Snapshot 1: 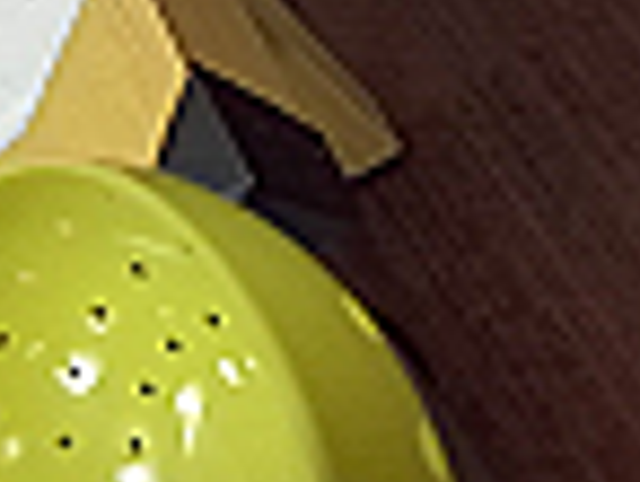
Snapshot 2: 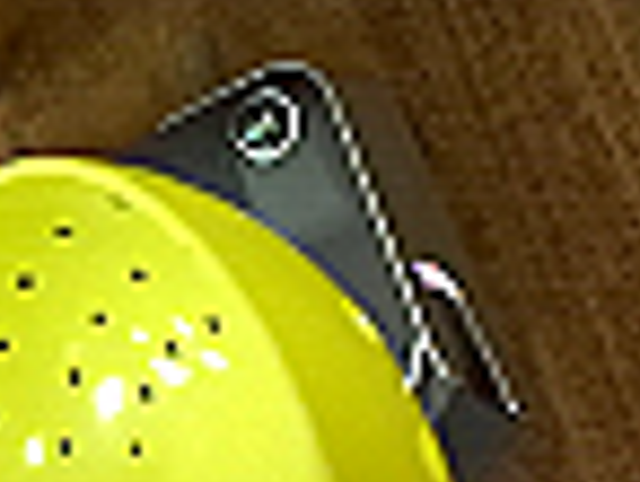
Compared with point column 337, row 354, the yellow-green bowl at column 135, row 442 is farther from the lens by 3.8 centimetres.
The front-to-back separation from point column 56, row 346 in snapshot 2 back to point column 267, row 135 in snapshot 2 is 41.7 centimetres.
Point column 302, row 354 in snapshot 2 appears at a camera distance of 14.9 centimetres.
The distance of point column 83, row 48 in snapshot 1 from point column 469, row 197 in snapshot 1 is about 75.5 centimetres.
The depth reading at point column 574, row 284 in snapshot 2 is 78.8 centimetres.
